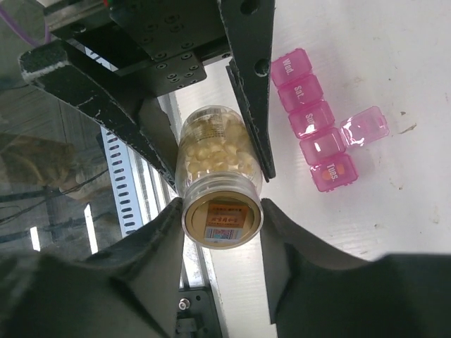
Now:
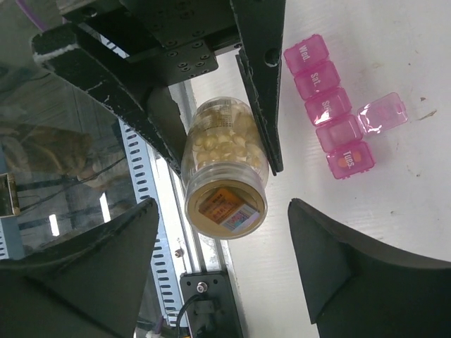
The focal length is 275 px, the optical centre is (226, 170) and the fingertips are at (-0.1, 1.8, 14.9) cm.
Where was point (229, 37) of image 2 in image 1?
[217, 48]
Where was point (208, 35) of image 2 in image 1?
[197, 47]
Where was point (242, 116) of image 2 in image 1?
[232, 124]
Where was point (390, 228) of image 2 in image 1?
[374, 241]
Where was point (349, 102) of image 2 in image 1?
[332, 115]
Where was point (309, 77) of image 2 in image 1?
[293, 89]
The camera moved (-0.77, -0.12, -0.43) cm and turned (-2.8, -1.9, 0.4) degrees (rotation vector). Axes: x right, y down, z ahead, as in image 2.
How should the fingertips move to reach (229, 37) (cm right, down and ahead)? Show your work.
Same point in image 1: (217, 48)
Lens distortion: small
Corrected for the turn = (217, 48) rotated by (2.8, 1.9, -0.4) degrees = (225, 32)
Disparity in y = 32 - 37 = -5 px, too small to triangulate
Estimated depth ≈ 15.7 cm
Right of the camera = (x - centre x) × depth / focal length = (229 - 226) × 15.7 / 275 = 0.2 cm
Down from the camera = (y - centre y) × depth / focal length = (37 - 170) × 15.7 / 275 = -7.6 cm
Offset = (right, down, depth) - fingertips = (0.2, -7.6, 15.7) - (-0.1, 1.8, 14.9) = (0.3, -9.4, 0.8) cm
Between the fingers? no
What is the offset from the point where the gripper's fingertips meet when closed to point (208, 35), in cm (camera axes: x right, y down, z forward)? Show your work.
Same point in image 1: (197, 47)
Lens distortion: small
Corrected for the turn = (197, 47) rotated by (2.8, 1.9, -0.4) degrees = (205, 31)
Disparity in y = 31 - 35 = -4 px, too small to triangulate
Estimated depth ≈ 14.7 cm
Right of the camera = (x - centre x) × depth / focal length = (208 - 226) × 14.7 / 275 = -1.0 cm
Down from the camera = (y - centre y) × depth / focal length = (35 - 170) × 14.7 / 275 = -7.2 cm
Offset = (right, down, depth) - fingertips = (-1.0, -7.2, 14.7) - (-0.1, 1.8, 14.9) = (-0.9, -9.0, -0.2) cm
Between the fingers? no
